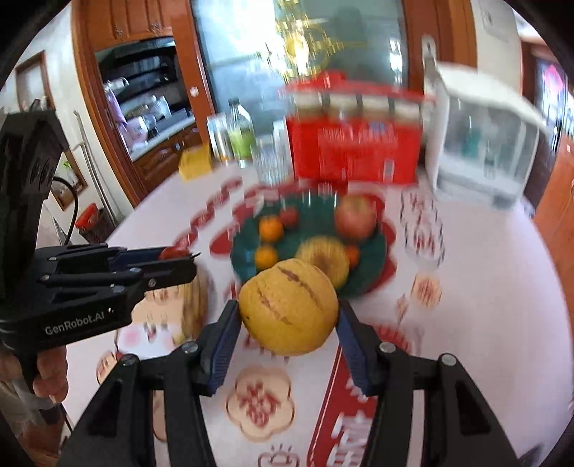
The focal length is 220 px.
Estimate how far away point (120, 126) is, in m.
0.887
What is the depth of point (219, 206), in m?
0.478
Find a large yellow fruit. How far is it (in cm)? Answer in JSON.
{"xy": [289, 305], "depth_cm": 9.6}
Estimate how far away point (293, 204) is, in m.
0.408
